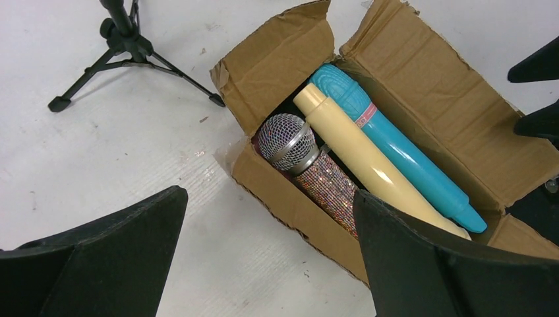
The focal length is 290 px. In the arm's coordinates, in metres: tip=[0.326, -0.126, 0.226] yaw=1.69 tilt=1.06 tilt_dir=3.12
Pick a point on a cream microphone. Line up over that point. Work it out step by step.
Cream microphone: at (360, 154)
Going straight down, the gripper lands at: (234, 202)
Offset right in the image: about 0.099 m
Offset up in the image: about 0.041 m
Image right, in the arm's axes = (cos(yaw), sin(yaw)) = (cos(1.69), sin(1.69)) = (-0.119, 0.993)
Image up, in the arm's axes = (-sin(yaw), cos(yaw)) = (-0.993, -0.119)
Move = offset right * image right + offset up * image up = 0.099 * (-0.119, 0.993) + 0.041 * (-0.993, -0.119) = (-0.052, 0.093) m
Goal = tip + move = (0.326, -0.126) + (-0.052, 0.093) = (0.274, -0.033) m
Length of the move = sqrt((-0.052)^2 + 0.093^2) = 0.107 m
Lined up before moving (within 0.02 m)? 0.107 >= 0.02, so no
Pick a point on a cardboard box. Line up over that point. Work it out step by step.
Cardboard box: at (432, 95)
Going straight down, the gripper lands at: (234, 202)
Offset right in the image: about 0.168 m
Offset up in the image: about 0.098 m
Image right, in the arm's axes = (cos(yaw), sin(yaw)) = (cos(1.69), sin(1.69)) = (-0.119, 0.993)
Image up, in the arm's axes = (-sin(yaw), cos(yaw)) = (-0.993, -0.119)
Move = offset right * image right + offset up * image up = 0.168 * (-0.119, 0.993) + 0.098 * (-0.993, -0.119) = (-0.117, 0.155) m
Goal = tip + move = (0.326, -0.126) + (-0.117, 0.155) = (0.209, 0.029) m
Length of the move = sqrt((-0.117)^2 + 0.155^2) = 0.194 m
Lined up before moving (within 0.02 m)? 0.194 >= 0.02, so no
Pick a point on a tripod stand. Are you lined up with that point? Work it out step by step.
Tripod stand: at (119, 26)
Going straight down, the gripper lands at: (234, 202)
Offset right in the image: about -0.120 m
Offset up in the image: about 0.160 m
Image right, in the arm's axes = (cos(yaw), sin(yaw)) = (cos(1.69), sin(1.69)) = (-0.119, 0.993)
Image up, in the arm's axes = (-sin(yaw), cos(yaw)) = (-0.993, -0.119)
Move = offset right * image right + offset up * image up = -0.120 * (-0.119, 0.993) + 0.160 * (-0.993, -0.119) = (-0.145, -0.138) m
Goal = tip + move = (0.326, -0.126) + (-0.145, -0.138) = (0.181, -0.264) m
Length of the move = sqrt((-0.145)^2 + (-0.138)^2) = 0.200 m
Lined up (within 0.02 m)? 0.200 >= 0.02, so no
